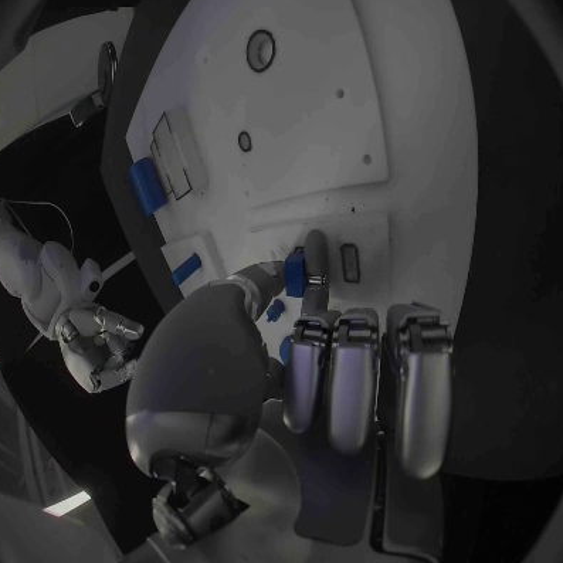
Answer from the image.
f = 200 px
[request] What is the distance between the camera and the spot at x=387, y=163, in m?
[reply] 0.090 m.
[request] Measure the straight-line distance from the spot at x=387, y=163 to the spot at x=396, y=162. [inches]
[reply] 0.2 in.
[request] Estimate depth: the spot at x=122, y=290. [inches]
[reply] 40.4 in.
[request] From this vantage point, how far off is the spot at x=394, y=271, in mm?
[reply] 116 mm.
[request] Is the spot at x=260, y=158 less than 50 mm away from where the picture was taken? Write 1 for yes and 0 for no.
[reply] 0
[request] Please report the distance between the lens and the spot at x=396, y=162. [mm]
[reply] 88 mm.
